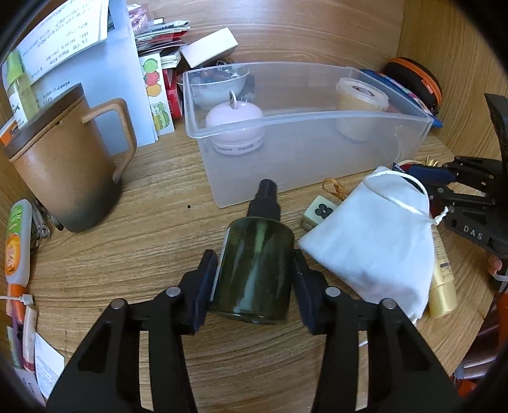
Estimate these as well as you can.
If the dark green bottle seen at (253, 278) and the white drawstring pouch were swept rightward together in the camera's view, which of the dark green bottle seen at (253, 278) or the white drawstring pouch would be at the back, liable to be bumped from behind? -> the dark green bottle
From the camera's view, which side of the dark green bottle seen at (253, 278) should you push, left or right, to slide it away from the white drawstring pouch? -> right
